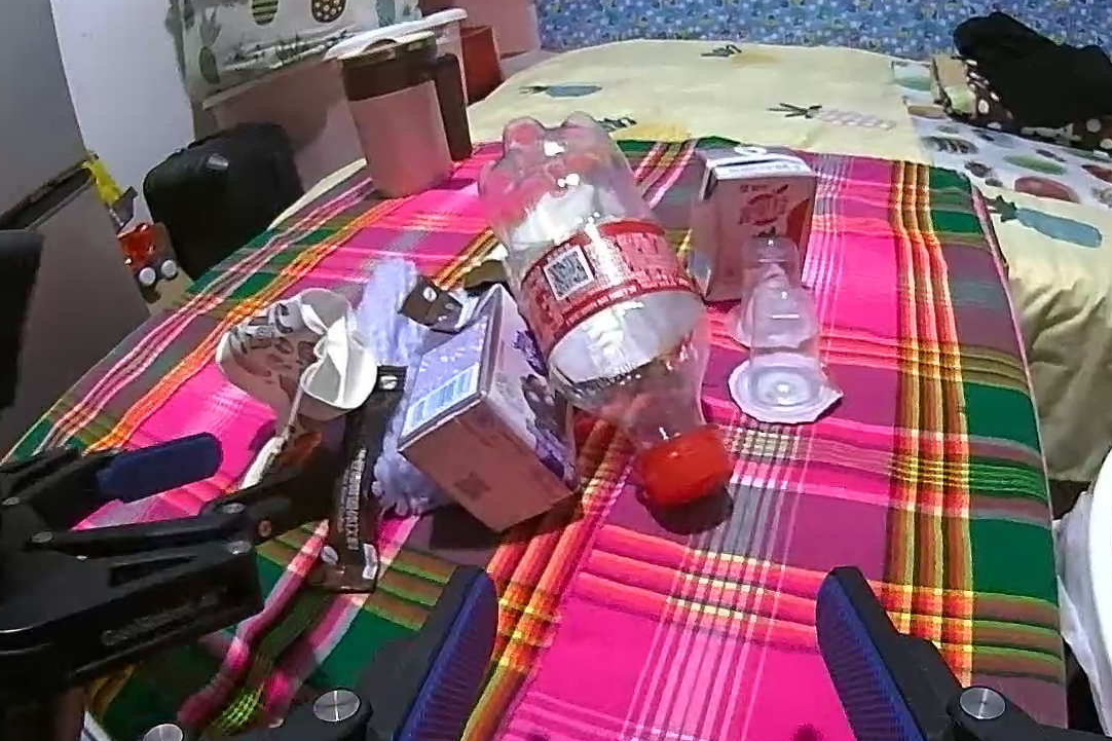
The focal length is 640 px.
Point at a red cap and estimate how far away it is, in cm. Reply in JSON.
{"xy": [679, 471], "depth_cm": 20.1}
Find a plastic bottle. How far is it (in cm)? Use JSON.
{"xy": [605, 295], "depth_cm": 19.8}
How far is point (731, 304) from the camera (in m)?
0.311
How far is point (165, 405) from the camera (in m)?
0.292
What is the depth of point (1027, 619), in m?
0.169
